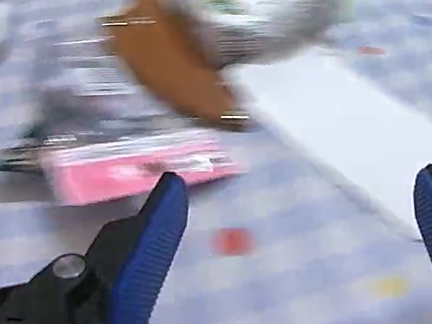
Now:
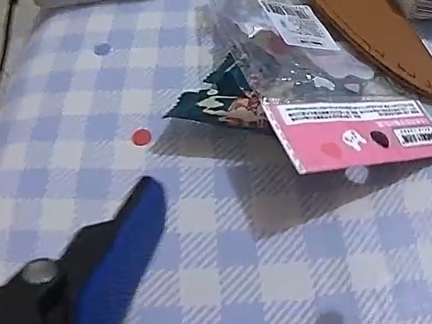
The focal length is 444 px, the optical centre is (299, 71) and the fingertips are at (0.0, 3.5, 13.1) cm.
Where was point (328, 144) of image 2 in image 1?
[99, 180]
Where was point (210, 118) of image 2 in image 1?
[20, 168]
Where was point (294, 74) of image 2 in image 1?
[86, 121]
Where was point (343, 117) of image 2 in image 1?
[122, 154]
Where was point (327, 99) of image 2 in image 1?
[113, 139]
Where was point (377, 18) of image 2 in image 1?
[172, 58]
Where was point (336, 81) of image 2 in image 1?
[127, 121]
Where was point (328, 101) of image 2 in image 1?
[113, 141]
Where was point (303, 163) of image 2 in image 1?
[74, 197]
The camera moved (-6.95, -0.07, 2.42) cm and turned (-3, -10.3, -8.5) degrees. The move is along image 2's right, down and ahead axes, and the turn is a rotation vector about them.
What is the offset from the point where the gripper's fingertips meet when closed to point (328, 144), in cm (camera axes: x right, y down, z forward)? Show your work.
Match in image 1: (99, 180)
Lens distortion: too large to triangulate
Estimated depth: about 16.3 cm
Right of the camera = (x - centre x) * depth / focal length = (328 - 299) * 16.3 / 444 = 1.1 cm
Down from the camera = (y - centre y) * depth / focal length = (144 - 71) * 16.3 / 444 = 2.7 cm
From the fingertips = (right, down, depth) - fingertips = (1.1, 2.7, 16.3) - (0.0, 3.5, 13.1) = (1.1, -0.8, 3.2) cm
Would closing now pinch that exact spot? no
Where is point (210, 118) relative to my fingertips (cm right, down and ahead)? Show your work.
Match in image 1: (20, 168)
Lens distortion: too large to triangulate
Estimated depth: about 18.0 cm
Right of the camera = (x - centre x) * depth / focal length = (210 - 299) * 18.0 / 444 = -3.6 cm
Down from the camera = (y - centre y) * depth / focal length = (118 - 71) * 18.0 / 444 = 1.9 cm
From the fingertips = (right, down, depth) - fingertips = (-3.6, 1.9, 18.0) - (0.0, 3.5, 13.1) = (-3.6, -1.6, 4.9) cm
Would closing now pinch that exact spot? no
